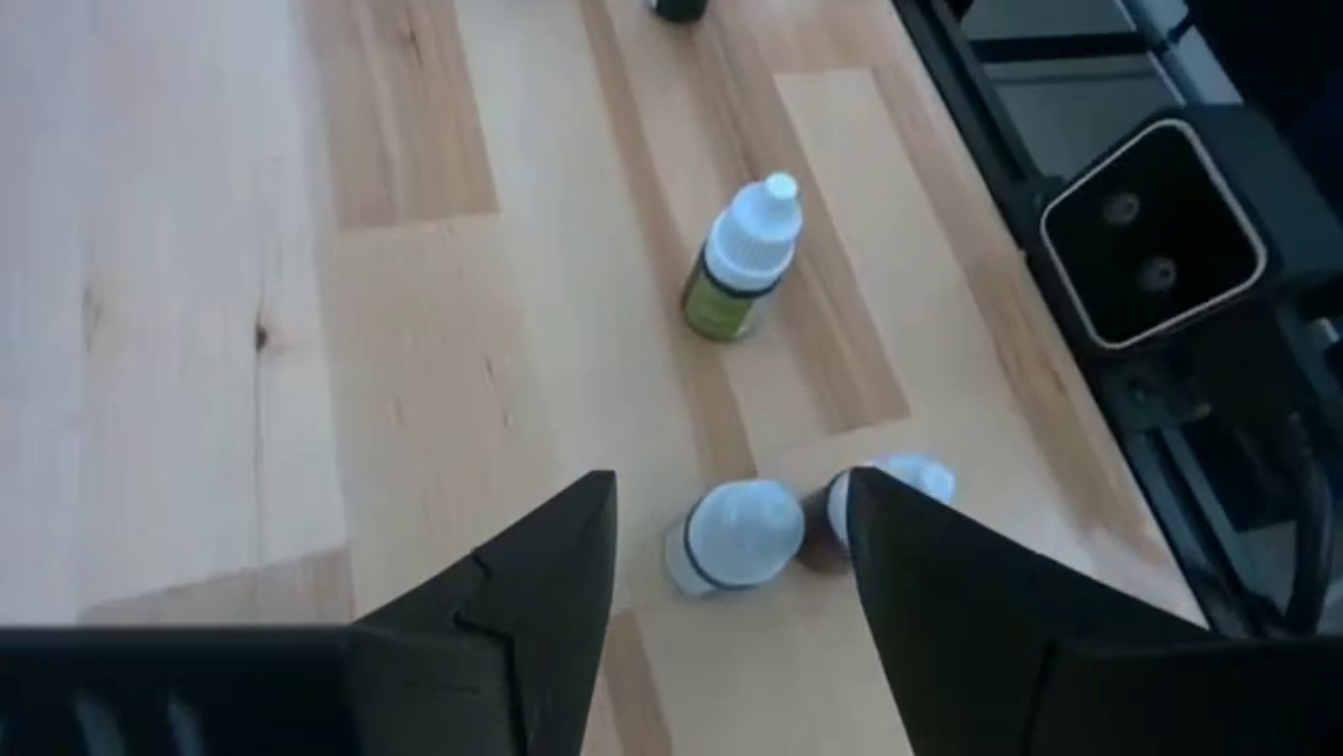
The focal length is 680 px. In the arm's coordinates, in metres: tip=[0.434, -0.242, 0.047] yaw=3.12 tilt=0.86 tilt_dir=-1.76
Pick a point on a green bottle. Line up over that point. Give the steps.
Green bottle: at (739, 259)
Going straight down, the gripper lands at: (733, 509)
Error right in the picture ≈ 0.003 m
Error up in the picture ≈ 0.053 m
Picture right, in the arm's axes = (cos(yaw), sin(yaw)) = (cos(3.12), sin(3.12)) = (-1.000, 0.022)
Picture up, in the arm's axes = (-sin(yaw), cos(yaw)) = (-0.022, -1.000)
Move = error right × picture right + error up × picture up = 0.003 × (-1.000, 0.022) + 0.053 × (-0.022, -1.000) = (-0.004, -0.053) m
Target = tip + move = (0.434, -0.242) + (-0.004, -0.053) = (0.430, -0.295) m
Length of the move = √((-0.004)² + (-0.053)²) = 0.053 m
Lined up before moving (within 0.02 m)? 0.053 ≥ 0.02, so no
